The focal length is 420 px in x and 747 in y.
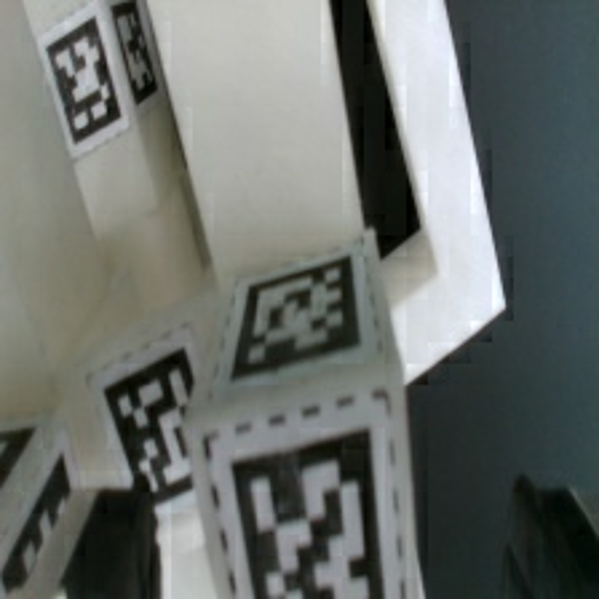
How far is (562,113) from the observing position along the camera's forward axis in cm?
17.2

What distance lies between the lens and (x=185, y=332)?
9.2cm

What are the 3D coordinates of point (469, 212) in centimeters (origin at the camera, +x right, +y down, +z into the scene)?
(6.0, -1.7, 15.3)

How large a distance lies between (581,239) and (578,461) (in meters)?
0.066

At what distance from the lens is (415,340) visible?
0.540ft

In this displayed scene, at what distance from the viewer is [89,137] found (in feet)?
0.505

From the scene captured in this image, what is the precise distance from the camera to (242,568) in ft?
0.213

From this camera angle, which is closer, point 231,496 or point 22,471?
point 231,496

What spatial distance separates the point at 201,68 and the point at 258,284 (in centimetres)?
2.5

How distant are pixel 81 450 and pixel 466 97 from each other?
0.503 feet

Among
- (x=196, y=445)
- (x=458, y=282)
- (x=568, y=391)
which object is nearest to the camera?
(x=196, y=445)

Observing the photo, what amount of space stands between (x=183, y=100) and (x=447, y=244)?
0.108 meters

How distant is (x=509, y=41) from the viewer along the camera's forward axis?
0.167 m

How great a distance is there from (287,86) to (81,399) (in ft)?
0.204

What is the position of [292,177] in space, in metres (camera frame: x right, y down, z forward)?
(-0.002, -0.013, 0.082)

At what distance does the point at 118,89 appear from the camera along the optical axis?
15.1 centimetres

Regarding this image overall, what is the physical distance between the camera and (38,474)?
0.087 metres

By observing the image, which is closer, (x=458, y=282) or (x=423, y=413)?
(x=458, y=282)

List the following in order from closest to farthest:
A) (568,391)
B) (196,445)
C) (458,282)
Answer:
(196,445), (458,282), (568,391)

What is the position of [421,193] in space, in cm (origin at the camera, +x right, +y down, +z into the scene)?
(4.2, -2.0, 15.1)

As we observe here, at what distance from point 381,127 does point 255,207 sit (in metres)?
0.105

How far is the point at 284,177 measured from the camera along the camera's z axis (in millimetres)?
82

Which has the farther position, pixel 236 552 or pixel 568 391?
pixel 568 391
